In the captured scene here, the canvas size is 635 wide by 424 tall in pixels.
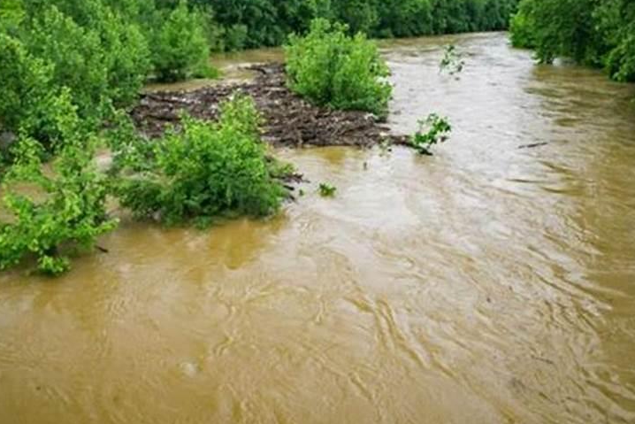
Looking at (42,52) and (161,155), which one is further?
(42,52)

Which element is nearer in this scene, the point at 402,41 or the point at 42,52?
the point at 42,52

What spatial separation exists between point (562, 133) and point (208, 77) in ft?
55.1

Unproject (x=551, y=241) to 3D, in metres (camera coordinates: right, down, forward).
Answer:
(3.48, 0.43, 9.94)

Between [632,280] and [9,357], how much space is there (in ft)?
24.4

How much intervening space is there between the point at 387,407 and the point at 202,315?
2.70 meters

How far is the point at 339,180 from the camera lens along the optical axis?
13.4 metres

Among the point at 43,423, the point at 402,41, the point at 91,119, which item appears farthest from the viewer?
the point at 402,41

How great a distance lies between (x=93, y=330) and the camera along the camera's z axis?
758 centimetres

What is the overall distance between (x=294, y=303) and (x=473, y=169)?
7097 millimetres

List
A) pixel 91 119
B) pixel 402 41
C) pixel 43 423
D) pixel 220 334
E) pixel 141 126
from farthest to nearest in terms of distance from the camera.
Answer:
pixel 402 41
pixel 141 126
pixel 91 119
pixel 220 334
pixel 43 423

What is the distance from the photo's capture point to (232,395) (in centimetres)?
637

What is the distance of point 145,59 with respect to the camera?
72.9 ft

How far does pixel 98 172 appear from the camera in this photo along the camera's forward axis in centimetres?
1215

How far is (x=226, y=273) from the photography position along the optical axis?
9.15 meters

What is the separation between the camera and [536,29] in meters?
32.5

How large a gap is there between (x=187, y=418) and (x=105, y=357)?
149 centimetres

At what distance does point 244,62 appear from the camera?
122ft

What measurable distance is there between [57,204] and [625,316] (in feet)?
24.8

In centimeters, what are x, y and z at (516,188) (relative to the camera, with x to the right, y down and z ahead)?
(377, -45, 1264)

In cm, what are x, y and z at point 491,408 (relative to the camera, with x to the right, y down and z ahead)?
(159, 180, 613)

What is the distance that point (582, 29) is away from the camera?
31047 mm

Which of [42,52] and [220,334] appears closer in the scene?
[220,334]
